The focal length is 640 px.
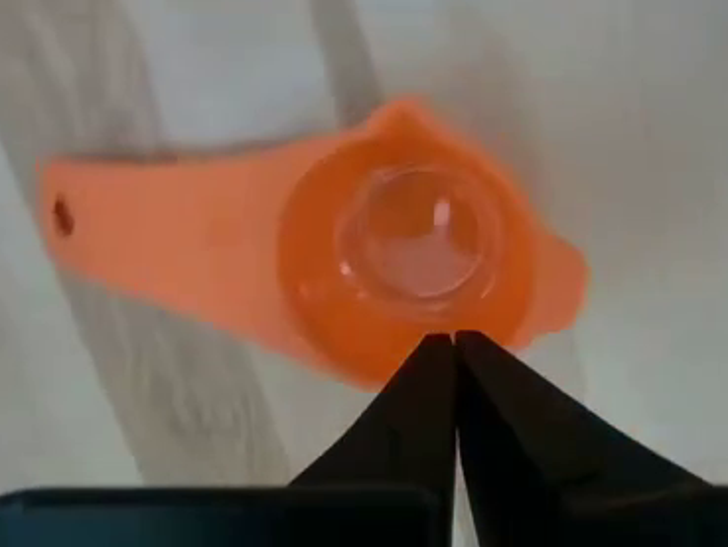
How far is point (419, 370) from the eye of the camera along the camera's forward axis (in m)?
0.088

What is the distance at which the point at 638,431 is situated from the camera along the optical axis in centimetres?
16.9

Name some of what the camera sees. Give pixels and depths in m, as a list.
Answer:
- orange plastic cup (397,263): 0.149 m

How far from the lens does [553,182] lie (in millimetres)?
153

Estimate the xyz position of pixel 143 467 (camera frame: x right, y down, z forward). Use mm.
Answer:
(-66, 58, 197)

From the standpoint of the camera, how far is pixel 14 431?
200mm

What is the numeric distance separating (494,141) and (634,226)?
40 millimetres

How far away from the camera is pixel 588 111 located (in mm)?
147

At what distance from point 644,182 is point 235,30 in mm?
106

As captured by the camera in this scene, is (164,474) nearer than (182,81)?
No

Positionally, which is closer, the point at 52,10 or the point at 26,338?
the point at 52,10

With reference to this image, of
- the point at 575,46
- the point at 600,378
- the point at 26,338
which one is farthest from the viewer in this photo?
the point at 26,338

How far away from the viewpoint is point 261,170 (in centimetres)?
14.7

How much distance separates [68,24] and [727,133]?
0.533 feet

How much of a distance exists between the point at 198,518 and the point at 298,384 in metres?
0.145

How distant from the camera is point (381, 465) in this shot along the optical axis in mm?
63

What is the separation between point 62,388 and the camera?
0.193 meters

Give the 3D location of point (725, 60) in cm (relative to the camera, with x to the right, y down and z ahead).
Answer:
(8.2, -4.8, 13.9)
